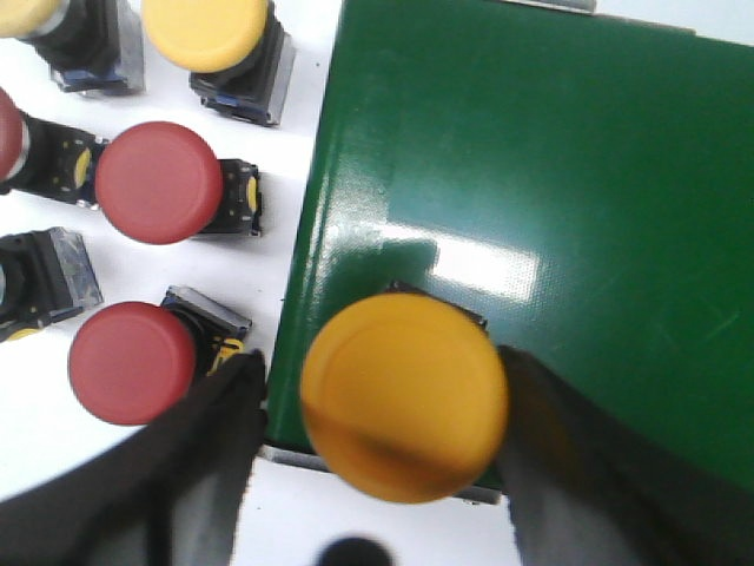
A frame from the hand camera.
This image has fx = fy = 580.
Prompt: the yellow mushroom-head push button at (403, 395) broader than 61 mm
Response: no

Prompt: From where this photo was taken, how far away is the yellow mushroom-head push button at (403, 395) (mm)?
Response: Around 103 mm.

